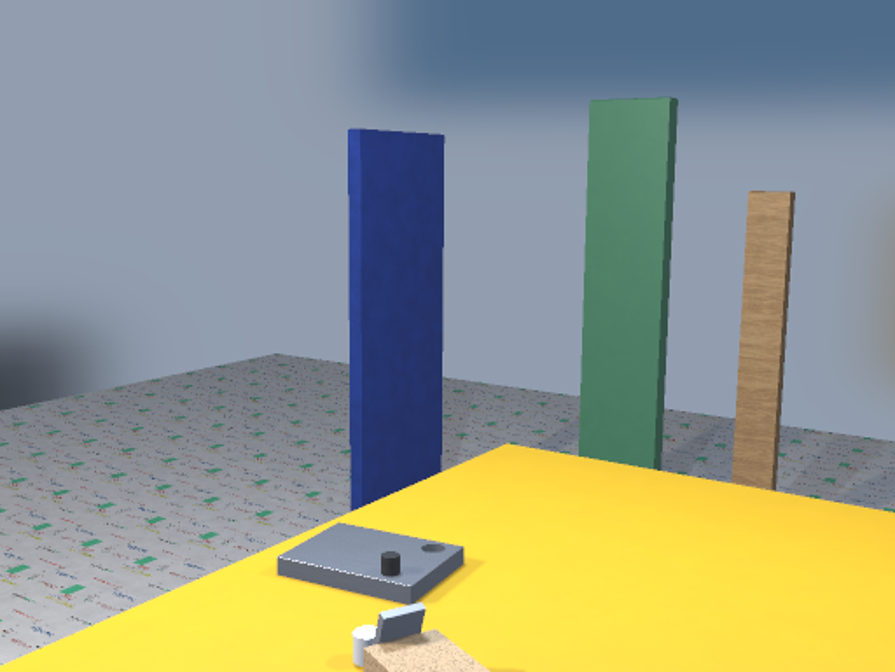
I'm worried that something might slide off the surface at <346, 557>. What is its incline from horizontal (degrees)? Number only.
0

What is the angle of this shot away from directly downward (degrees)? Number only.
81

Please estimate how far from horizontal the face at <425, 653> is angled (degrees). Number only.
0

